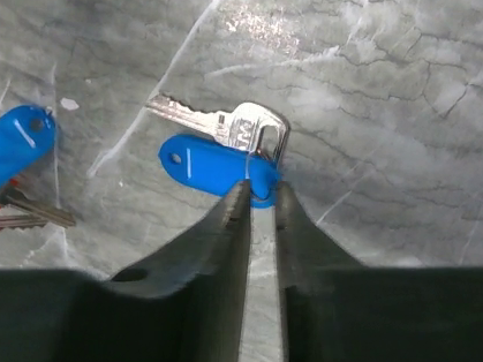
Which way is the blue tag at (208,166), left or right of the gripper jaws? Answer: left
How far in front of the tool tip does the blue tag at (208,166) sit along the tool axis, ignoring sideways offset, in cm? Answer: 1.5
